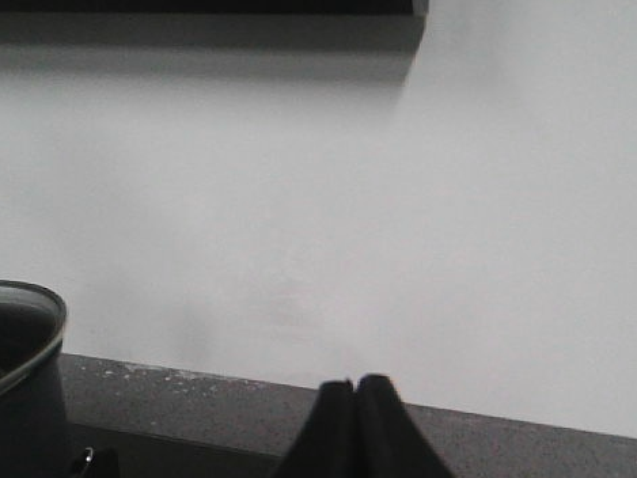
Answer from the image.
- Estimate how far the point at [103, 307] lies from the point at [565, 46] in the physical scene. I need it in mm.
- Just about 448 millimeters.
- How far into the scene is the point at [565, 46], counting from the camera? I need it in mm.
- The camera is 433 millimeters from the point at [565, 46].
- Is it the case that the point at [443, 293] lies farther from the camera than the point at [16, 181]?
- no
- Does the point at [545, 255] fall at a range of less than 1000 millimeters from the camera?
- yes
